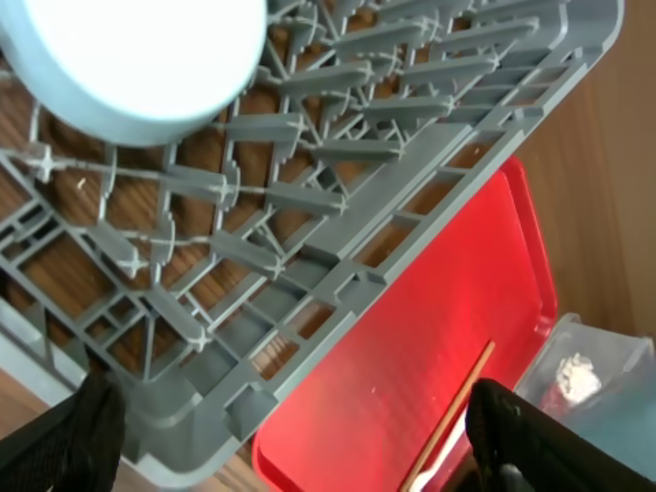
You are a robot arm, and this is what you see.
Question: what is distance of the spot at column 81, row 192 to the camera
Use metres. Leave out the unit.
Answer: 0.248

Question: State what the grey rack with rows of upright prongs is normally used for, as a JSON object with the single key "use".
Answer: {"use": "holding dishes while they drain or are washed"}

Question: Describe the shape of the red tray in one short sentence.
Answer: The red tray is rectangular with rounded corners and a raised rim.

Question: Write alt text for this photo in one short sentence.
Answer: A close view of a grey plastic dish rack beside a red tray on a wooden surface, with black gripper fingers at the bottom edge.

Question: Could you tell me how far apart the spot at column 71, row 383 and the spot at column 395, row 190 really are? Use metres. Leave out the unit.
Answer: 0.240

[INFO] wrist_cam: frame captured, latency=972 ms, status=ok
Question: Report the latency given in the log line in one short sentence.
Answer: The logged latency is 972 ms.

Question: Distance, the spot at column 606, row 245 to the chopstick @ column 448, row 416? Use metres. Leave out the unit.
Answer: 0.390

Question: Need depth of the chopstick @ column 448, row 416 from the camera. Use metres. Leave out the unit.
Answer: 0.533

